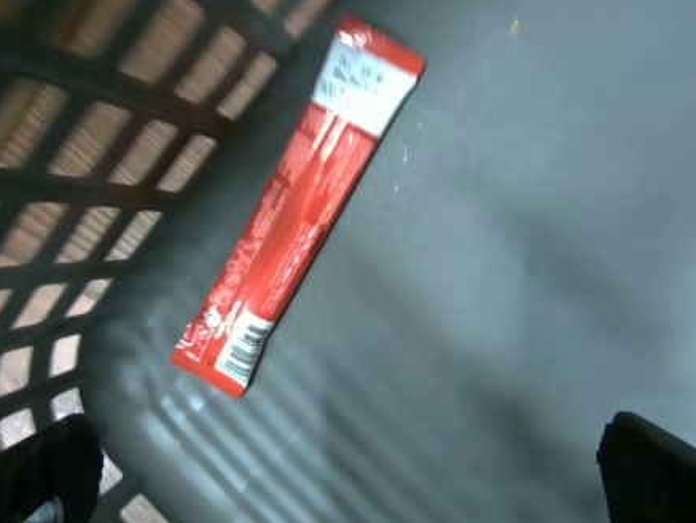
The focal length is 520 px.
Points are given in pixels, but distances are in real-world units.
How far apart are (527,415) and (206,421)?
0.439ft

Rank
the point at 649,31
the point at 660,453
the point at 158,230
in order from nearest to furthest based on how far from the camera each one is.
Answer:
1. the point at 660,453
2. the point at 649,31
3. the point at 158,230

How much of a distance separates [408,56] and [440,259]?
0.075 meters

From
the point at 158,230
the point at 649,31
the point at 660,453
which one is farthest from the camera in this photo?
the point at 158,230

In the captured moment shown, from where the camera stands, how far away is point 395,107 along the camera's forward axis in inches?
7.48

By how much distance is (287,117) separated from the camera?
0.201 m

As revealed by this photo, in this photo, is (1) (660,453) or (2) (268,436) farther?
(2) (268,436)

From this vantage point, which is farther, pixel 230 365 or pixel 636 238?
pixel 230 365

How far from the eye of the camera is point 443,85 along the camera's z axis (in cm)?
18.6

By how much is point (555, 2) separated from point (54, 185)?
172 mm

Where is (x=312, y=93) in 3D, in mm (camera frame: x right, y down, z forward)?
(-13, -63, 195)

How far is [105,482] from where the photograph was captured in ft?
0.715

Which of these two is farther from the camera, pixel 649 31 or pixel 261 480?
pixel 261 480

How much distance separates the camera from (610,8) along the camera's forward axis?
170 mm

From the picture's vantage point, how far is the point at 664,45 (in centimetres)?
16.8

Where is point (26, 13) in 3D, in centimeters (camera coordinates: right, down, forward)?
(-6.9, -5.3, 11.0)

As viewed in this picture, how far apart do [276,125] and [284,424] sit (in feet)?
0.401

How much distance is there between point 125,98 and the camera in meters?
0.146

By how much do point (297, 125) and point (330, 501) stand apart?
15.4 cm

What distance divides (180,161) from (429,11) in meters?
0.105

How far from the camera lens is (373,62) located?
0.618 ft

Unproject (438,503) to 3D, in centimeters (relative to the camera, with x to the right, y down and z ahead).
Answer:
(3.6, 9.6, 20.4)

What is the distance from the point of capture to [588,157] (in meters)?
0.177
